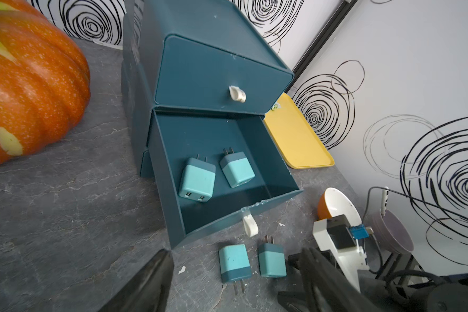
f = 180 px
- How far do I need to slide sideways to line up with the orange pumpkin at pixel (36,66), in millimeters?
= left 216
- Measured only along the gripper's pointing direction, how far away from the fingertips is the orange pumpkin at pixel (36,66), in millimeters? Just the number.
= 150
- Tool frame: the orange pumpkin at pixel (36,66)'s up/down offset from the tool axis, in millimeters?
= up 83
